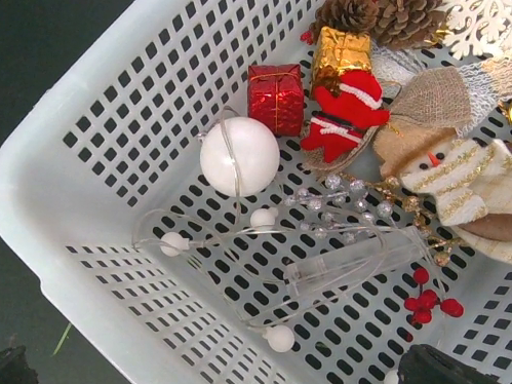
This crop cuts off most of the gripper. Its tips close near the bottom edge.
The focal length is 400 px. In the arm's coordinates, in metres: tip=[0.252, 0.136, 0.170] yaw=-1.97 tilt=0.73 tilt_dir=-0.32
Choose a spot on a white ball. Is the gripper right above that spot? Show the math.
White ball: at (279, 336)
Going straight down, the gripper lands at: (233, 353)
Gap right in the picture ~ 0.026 m
Gap up in the picture ~ 0.009 m
Picture right, in the arm's axes = (cos(yaw), sin(yaw)) = (cos(-1.97), sin(-1.97)) = (-0.389, -0.921)
Picture up, in the arm's axes = (-sin(yaw), cos(yaw)) = (0.921, -0.389)
Move = gap right * picture right + gap up * picture up = 0.026 * (-0.389, -0.921) + 0.009 * (0.921, -0.389) = (-0.002, -0.027) m
Target = tip + move = (0.252, 0.136) + (-0.002, -0.027) = (0.250, 0.109) m
Distance to move = sqrt((-0.002)**2 + (-0.027)**2) = 0.027 m
Lined up (within 0.02 m)? 0.027 >= 0.02, so no
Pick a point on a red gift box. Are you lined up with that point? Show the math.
Red gift box: at (275, 97)
Going straight down, the gripper lands at: (233, 353)
Gap right in the picture ~ 0.027 m
Gap up in the picture ~ 0.146 m
Picture right, in the arm's axes = (cos(yaw), sin(yaw)) = (cos(-1.97), sin(-1.97)) = (-0.389, -0.921)
Picture up, in the arm's axes = (-sin(yaw), cos(yaw)) = (0.921, -0.389)
Move = gap right * picture right + gap up * picture up = 0.027 * (-0.389, -0.921) + 0.146 * (0.921, -0.389) = (0.124, -0.082) m
Target = tip + move = (0.252, 0.136) + (0.124, -0.082) = (0.376, 0.054) m
Distance to move = sqrt(0.124**2 + (-0.082)**2) = 0.149 m
Lined up (within 0.02 m)? 0.149 >= 0.02, so no
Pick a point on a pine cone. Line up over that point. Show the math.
Pine cone: at (348, 12)
Going straight down, the gripper lands at: (233, 353)
Gap right in the picture ~ 0.076 m
Gap up in the picture ~ 0.206 m
Picture right, in the arm's axes = (cos(yaw), sin(yaw)) = (cos(-1.97), sin(-1.97)) = (-0.389, -0.921)
Picture up, in the arm's axes = (-sin(yaw), cos(yaw)) = (0.921, -0.389)
Move = gap right * picture right + gap up * picture up = 0.076 * (-0.389, -0.921) + 0.206 * (0.921, -0.389) = (0.160, -0.150) m
Target = tip + move = (0.252, 0.136) + (0.160, -0.150) = (0.412, -0.014) m
Distance to move = sqrt(0.160**2 + (-0.150)**2) = 0.219 m
Lined up to begin with (within 0.02 m)? 0.219 >= 0.02, so no
